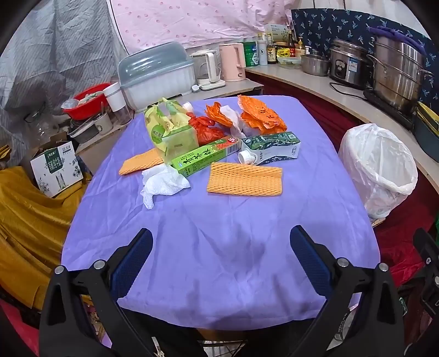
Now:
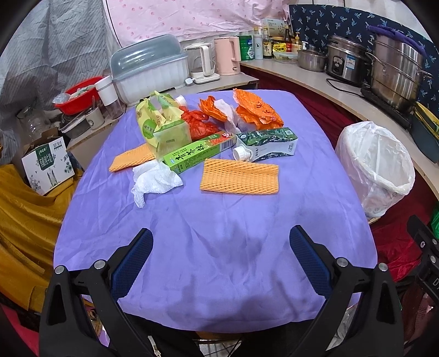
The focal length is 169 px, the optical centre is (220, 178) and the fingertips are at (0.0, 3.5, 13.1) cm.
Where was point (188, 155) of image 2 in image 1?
[196, 159]
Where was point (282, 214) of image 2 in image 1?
[286, 215]
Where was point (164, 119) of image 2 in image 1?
[172, 125]
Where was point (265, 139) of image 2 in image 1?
[269, 143]
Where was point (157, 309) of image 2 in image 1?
[163, 306]
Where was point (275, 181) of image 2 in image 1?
[279, 183]
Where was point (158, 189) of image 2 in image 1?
[166, 191]
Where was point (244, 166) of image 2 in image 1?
[248, 169]
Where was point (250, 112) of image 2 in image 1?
[254, 118]
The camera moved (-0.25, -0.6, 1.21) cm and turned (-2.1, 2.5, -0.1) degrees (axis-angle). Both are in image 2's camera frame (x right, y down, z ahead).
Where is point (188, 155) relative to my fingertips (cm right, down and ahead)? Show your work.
Match in image 1: (196, 159)
Lens distortion: small
Corrected for the turn = (196, 159) rotated by (2.1, -2.5, 0.1) degrees = (188, 152)
Parallax in y = 152 - 155 = -3 px, too small to triangulate
Estimated depth ≈ 31.8 cm
Right of the camera = (x - centre x) * depth / focal length = (188 - 220) * 31.8 / 169 = -6.0 cm
Down from the camera = (y - centre y) * depth / focal length = (155 - 178) * 31.8 / 169 = -4.3 cm
From the fingertips = (right, down, depth) - fingertips = (-6.0, -4.3, 31.8) - (0.0, 3.5, 13.1) = (-6.0, -7.8, 18.7) cm
If I closed now, would that point be between the fingertips? no
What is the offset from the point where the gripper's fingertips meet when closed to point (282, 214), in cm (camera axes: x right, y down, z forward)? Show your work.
Match in image 1: (286, 215)
Lens distortion: small
Corrected for the turn = (286, 215) rotated by (2.1, -2.5, 0.1) degrees = (277, 208)
Parallax in y = 208 - 214 = -6 px, too small to triangulate
Estimated depth ≈ 25.4 cm
Right of the camera ≈ 10.1 cm
Down from the camera ≈ 5.8 cm
From the fingertips = (right, down, depth) - fingertips = (10.1, 5.8, 25.4) - (0.0, 3.5, 13.1) = (10.1, 2.3, 12.3) cm
If I closed now, would that point be between the fingertips? no
